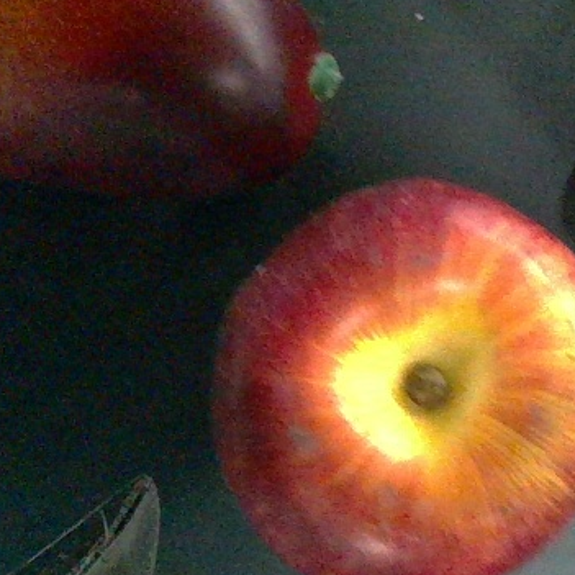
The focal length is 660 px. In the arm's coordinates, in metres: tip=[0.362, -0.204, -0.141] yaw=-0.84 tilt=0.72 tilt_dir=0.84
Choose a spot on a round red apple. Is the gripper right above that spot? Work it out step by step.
Round red apple: at (420, 389)
Spot straight below the gripper: (423, 504)
Offset right in the picture ≈ 0.000 m
Offset up in the picture ≈ 0.018 m
Picture right, in the arm's axes = (cos(yaw), sin(yaw)) = (cos(-0.84), sin(-0.84)) = (0.667, -0.745)
Picture up, in the arm's axes = (-sin(yaw), cos(yaw)) = (0.745, 0.667)
Move = offset right × picture right + offset up × picture up = 0.000 × (0.667, -0.745) + 0.018 × (0.745, 0.667) = (0.013, 0.012) m
Target = tip + move = (0.362, -0.204) + (0.013, 0.012) = (0.375, -0.192) m
Length of the move = √(0.013² + 0.012²) = 0.018 m
Lined up (within 0.02 m)? 0.018 < 0.02, so yes
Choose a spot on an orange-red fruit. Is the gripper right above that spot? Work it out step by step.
Orange-red fruit: at (92, 54)
Spot straight below the gripper: (423, 504)
Offset right in the picture ≈ -0.059 m
Offset up in the picture ≈ 0.077 m
Picture right, in the arm's axes = (cos(yaw), sin(yaw)) = (cos(-0.84), sin(-0.84)) = (0.667, -0.745)
Picture up, in the arm's axes = (-sin(yaw), cos(yaw)) = (0.745, 0.667)
Move = offset right × picture right + offset up × picture up = -0.059 × (0.667, -0.745) + 0.077 × (0.745, 0.667) = (0.018, 0.095) m
Target = tip + move = (0.362, -0.204) + (0.018, 0.095) = (0.380, -0.109) m
Length of the move = √(0.018² + 0.095²) = 0.097 m
Lined up (within 0.02 m)? 0.097 ≥ 0.02, so no
